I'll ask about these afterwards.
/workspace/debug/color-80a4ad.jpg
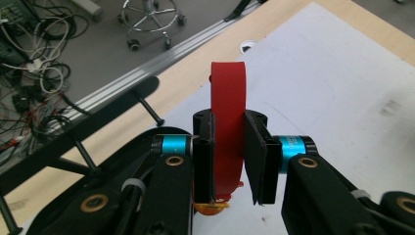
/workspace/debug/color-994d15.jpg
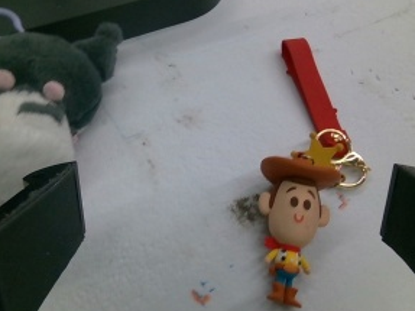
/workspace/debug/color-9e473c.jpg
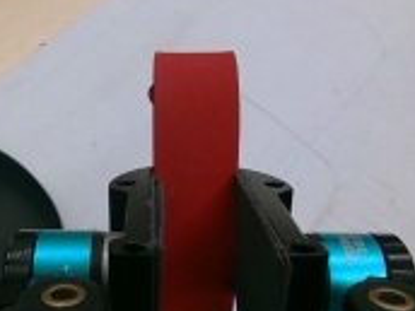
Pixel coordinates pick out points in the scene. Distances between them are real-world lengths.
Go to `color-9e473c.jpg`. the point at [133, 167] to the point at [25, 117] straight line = 8.7cm
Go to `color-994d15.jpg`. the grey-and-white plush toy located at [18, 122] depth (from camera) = 13.0cm
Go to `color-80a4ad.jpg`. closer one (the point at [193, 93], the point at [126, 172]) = the point at [126, 172]
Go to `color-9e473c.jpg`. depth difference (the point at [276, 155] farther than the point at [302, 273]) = 31.4cm
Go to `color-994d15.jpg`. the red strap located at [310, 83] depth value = 22.6cm
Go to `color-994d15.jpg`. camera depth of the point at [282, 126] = 21.3cm
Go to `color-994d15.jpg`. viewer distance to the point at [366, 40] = 27.9cm
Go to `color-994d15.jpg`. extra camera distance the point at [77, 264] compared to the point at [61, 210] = 7.2cm
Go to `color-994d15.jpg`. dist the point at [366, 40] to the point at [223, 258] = 23.5cm
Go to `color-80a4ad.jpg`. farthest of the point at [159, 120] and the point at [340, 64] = the point at [340, 64]
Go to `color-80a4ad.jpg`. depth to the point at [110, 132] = 39.4cm
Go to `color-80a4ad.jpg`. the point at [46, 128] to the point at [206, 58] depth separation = 51.0cm
